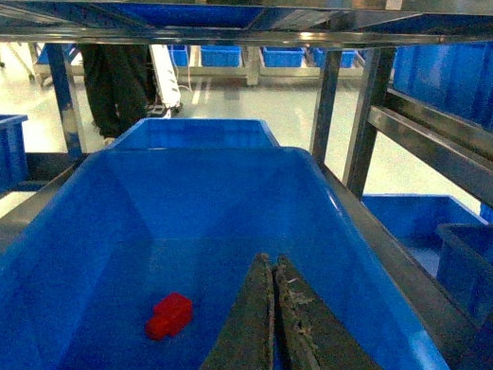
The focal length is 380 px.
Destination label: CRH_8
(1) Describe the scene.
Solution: A large blue bin sits in front of the camera with a small red object inside it, and a dark gripper reaches in from the bottom edge. More blue bins are nearby, with metal rails and posts around them. In the background, a person in dark trousers is partly visible on a pale floor.
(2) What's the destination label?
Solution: CRH_8
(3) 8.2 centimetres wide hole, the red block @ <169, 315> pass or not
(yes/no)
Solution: Yes
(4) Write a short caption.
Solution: Red object in a blue bin
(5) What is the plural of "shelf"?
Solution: Shelves
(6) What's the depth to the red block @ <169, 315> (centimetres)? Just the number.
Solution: 45.1
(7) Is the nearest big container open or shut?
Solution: Open
